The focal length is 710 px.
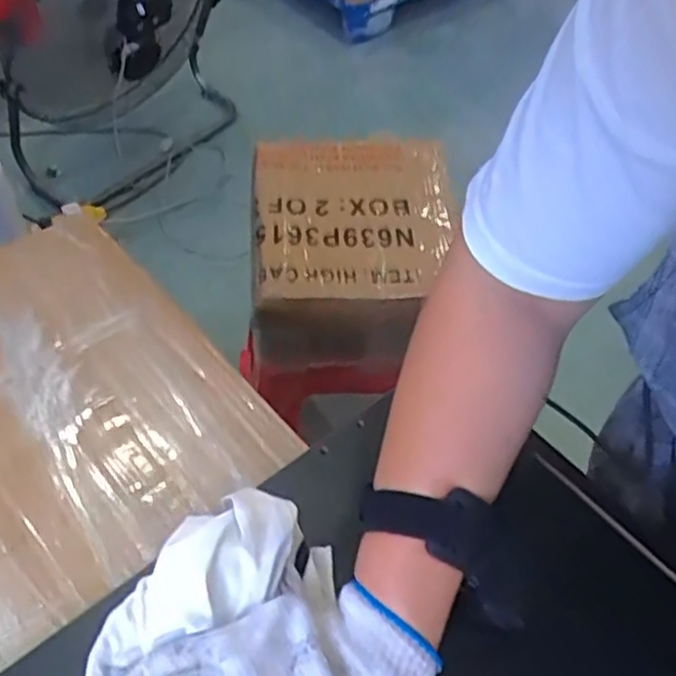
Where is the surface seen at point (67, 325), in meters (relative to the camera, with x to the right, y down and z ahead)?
(-0.199, -0.009, 0.519)

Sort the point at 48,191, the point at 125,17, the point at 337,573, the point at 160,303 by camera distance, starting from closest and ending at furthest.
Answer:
1. the point at 337,573
2. the point at 160,303
3. the point at 125,17
4. the point at 48,191

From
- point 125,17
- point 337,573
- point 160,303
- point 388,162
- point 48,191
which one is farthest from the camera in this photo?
point 48,191

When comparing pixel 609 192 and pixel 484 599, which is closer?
pixel 609 192

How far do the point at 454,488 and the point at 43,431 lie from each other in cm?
28.1

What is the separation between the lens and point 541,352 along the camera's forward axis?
1.199ft

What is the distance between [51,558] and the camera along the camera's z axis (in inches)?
16.43

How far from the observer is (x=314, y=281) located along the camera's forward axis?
2.814 feet

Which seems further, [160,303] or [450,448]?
[160,303]

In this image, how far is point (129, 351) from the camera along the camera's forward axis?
0.513m

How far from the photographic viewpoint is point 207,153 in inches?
79.18

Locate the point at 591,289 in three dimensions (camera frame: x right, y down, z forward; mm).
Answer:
(120, -23, 334)

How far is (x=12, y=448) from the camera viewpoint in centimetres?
46.6

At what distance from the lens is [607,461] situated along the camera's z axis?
604 millimetres

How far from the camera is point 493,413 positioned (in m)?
0.362

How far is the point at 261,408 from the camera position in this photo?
0.491m

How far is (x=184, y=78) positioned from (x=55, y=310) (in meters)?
1.672

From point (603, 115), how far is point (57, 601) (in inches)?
14.71

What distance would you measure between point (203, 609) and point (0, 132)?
2449 millimetres

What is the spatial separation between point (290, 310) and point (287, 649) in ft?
1.800

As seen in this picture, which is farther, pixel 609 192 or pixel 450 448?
pixel 450 448

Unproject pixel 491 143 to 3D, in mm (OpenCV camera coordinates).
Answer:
(558, -707, 2576)

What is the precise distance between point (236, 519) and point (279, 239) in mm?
564
